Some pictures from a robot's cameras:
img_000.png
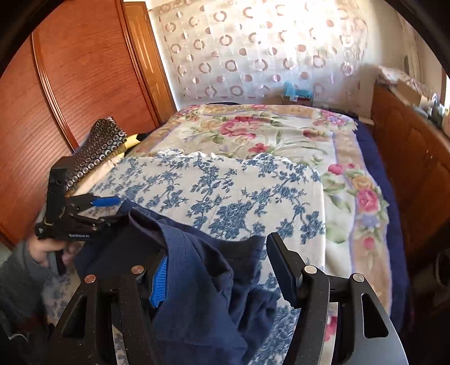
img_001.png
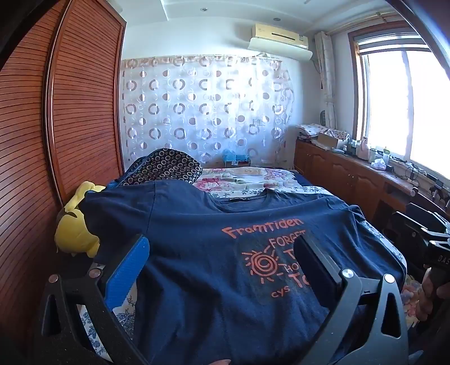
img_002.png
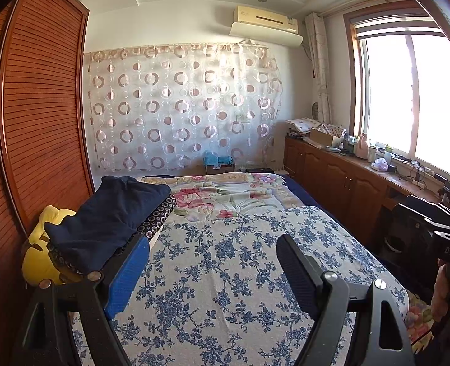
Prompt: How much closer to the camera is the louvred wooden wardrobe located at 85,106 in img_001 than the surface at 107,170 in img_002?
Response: 1.311m

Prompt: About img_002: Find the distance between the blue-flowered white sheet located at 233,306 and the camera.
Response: 0.276m

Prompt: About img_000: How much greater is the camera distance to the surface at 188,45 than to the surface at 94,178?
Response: 1.069m

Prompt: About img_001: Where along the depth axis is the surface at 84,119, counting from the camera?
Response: 0.674m

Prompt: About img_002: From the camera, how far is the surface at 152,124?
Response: 1.908m

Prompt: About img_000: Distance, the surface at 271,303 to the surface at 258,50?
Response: 1.961m

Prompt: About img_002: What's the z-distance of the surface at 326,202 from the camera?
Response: 1.673m

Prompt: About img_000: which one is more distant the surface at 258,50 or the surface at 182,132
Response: the surface at 258,50

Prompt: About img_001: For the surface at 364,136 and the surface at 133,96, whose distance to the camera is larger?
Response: the surface at 133,96

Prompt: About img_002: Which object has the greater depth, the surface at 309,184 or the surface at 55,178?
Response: the surface at 309,184

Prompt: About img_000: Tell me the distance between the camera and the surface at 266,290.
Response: 0.165m

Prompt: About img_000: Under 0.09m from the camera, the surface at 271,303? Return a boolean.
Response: false

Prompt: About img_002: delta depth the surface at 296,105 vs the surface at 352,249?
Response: 1.784m

